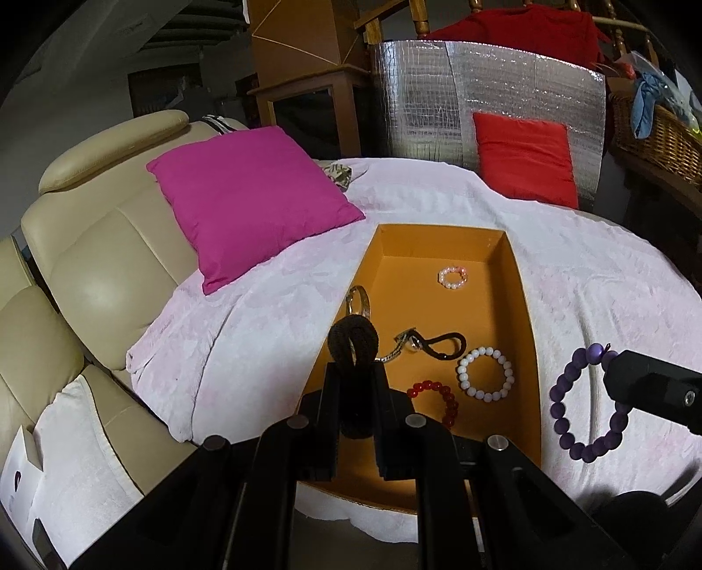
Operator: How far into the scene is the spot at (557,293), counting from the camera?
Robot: Approx. 12.7 inches.
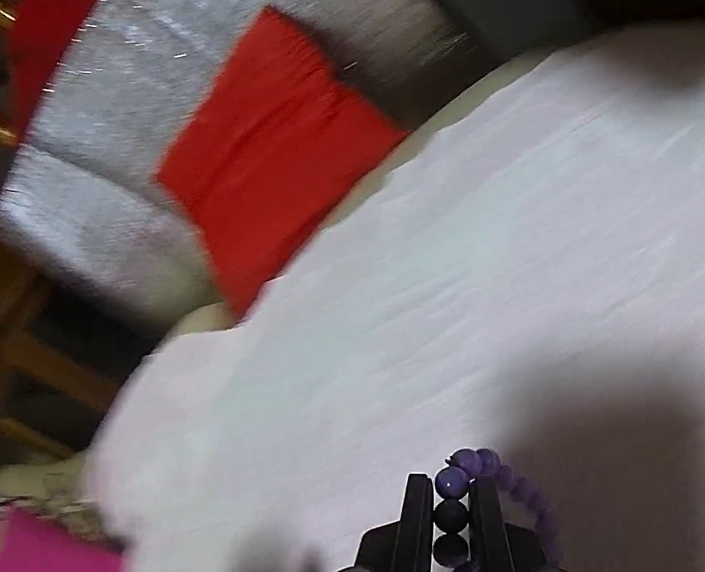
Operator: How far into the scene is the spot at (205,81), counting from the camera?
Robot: Approx. 32.6 inches.
